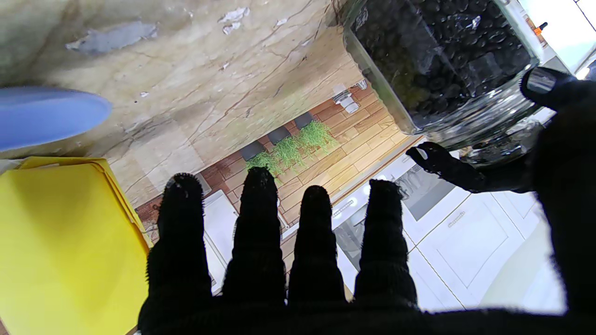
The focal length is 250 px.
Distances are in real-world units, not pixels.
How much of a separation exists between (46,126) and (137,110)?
0.196 feet

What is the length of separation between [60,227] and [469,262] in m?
0.832

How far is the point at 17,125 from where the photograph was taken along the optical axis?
3.85 inches

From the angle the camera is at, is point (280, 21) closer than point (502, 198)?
Yes

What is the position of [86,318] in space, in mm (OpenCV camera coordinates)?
(-106, 77, 126)

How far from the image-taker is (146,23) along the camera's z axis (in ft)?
0.350

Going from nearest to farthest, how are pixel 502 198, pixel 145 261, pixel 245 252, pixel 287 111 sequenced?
pixel 245 252 → pixel 145 261 → pixel 287 111 → pixel 502 198

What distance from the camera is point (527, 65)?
0.163 m

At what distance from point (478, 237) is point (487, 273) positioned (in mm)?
97

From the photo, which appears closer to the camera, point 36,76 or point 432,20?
point 36,76

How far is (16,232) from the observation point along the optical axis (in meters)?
0.121

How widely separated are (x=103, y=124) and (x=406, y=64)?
0.211 metres

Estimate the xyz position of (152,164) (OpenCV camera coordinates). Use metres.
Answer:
(-0.152, -0.002, 0.265)

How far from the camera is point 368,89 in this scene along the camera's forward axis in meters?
0.747

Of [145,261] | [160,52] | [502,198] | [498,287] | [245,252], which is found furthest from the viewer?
[502,198]

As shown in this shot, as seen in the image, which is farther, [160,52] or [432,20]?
[432,20]

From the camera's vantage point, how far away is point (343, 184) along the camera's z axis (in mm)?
651

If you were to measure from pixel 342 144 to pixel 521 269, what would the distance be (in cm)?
62.3

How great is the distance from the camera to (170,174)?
0.345m

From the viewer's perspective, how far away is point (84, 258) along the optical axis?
5.36 inches

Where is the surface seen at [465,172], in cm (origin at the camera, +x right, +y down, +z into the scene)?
(14.3, 0.6, 21.5)

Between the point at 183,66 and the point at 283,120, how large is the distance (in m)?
0.326

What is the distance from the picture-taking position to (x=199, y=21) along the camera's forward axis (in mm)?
124
